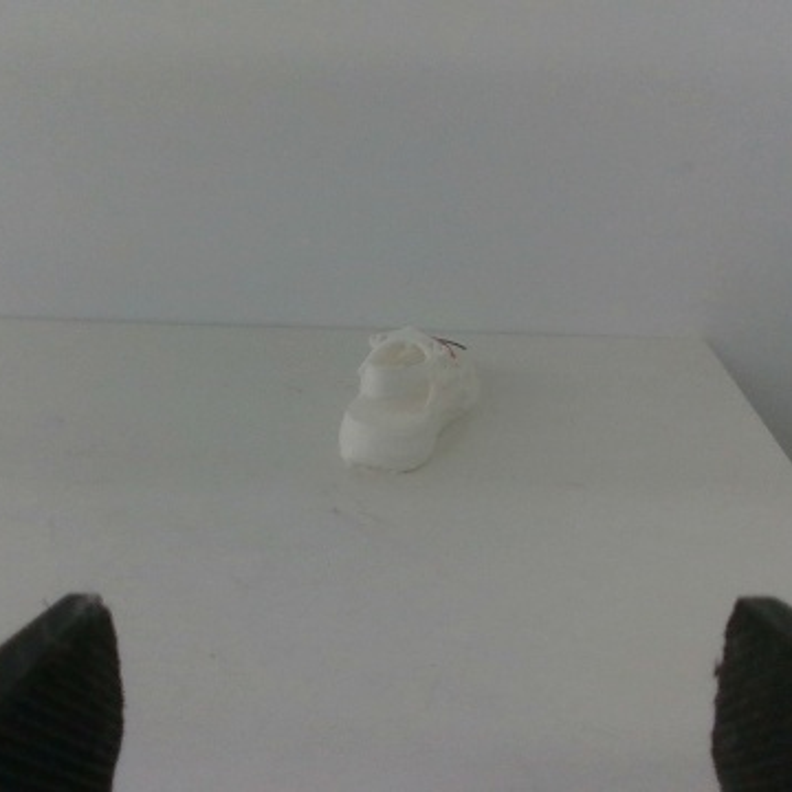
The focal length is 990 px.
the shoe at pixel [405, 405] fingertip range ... 14.6in
